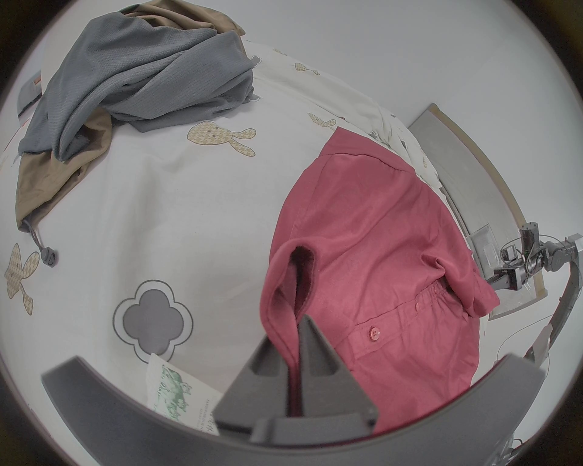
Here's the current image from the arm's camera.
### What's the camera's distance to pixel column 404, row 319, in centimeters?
Pixel column 404, row 319 sits about 13.2 cm away.

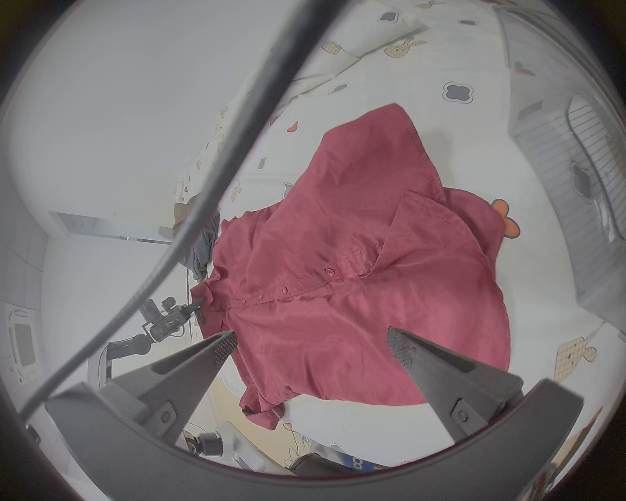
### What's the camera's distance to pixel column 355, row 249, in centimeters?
Pixel column 355, row 249 sits about 18.7 cm away.

